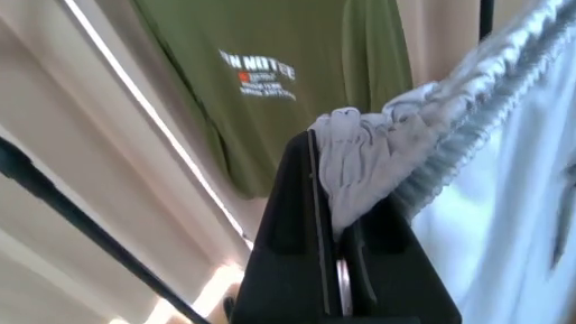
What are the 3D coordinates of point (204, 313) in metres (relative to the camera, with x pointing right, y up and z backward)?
(-0.265, -0.476, -1.150)

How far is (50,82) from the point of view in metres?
0.658

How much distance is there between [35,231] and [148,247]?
0.826 feet

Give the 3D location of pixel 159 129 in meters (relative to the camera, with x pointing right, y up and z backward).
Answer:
(-0.265, 0.068, -0.752)

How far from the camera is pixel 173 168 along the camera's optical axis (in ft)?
2.715

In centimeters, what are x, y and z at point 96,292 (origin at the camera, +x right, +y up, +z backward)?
(-54.3, -36.8, -103.5)

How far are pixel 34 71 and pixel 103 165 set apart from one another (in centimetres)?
22.7

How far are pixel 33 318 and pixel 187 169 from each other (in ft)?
2.138

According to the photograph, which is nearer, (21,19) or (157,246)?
(21,19)

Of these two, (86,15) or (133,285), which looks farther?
(133,285)

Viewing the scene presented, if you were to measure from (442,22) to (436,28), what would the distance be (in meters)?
0.017

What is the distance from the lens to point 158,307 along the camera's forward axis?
1.176 metres

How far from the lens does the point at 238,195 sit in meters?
0.918

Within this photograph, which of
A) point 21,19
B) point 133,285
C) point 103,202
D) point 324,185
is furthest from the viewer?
point 133,285

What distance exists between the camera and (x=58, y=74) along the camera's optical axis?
65.2 cm

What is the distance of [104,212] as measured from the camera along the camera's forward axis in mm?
833

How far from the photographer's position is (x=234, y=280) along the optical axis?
119.0cm

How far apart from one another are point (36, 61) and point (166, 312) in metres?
0.863

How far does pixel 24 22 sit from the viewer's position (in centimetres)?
58.1

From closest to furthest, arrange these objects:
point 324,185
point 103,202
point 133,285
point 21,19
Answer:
point 324,185 < point 21,19 < point 103,202 < point 133,285

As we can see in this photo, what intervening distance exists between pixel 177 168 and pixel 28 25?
0.378m

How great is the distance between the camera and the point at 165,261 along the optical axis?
1.009 m

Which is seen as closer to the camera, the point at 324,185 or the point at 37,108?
the point at 324,185
